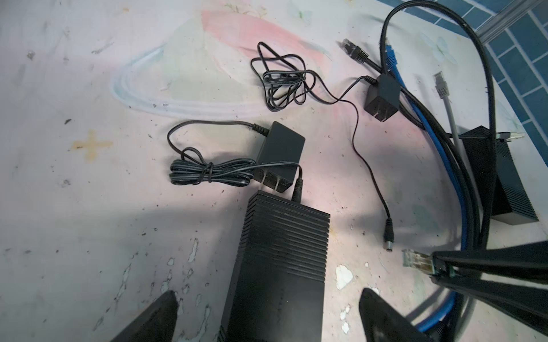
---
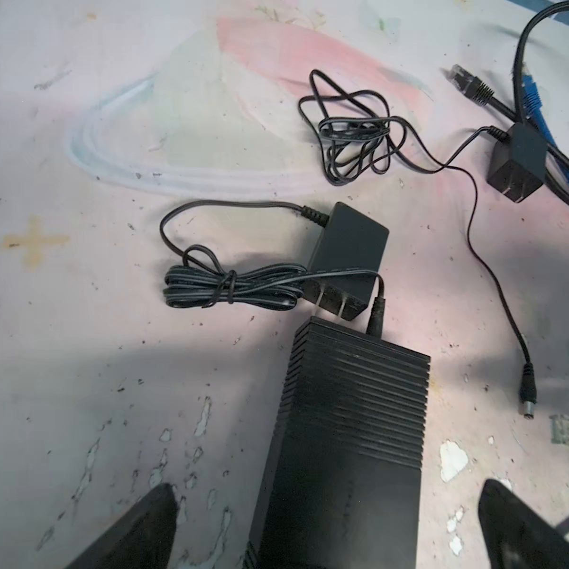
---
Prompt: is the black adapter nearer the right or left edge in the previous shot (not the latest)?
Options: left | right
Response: right

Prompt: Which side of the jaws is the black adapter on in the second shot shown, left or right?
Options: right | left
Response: right

